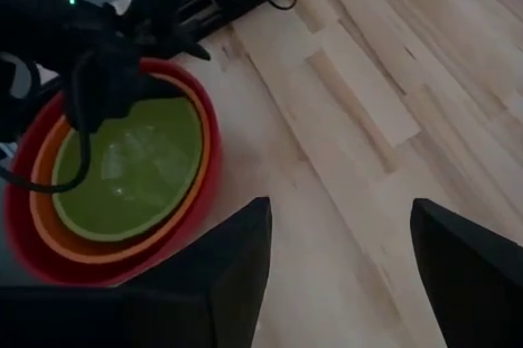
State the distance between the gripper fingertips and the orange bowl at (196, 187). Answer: About 27.6 centimetres from the orange bowl at (196, 187).
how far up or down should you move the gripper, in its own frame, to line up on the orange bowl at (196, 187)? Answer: Move 10.6 centimetres down.
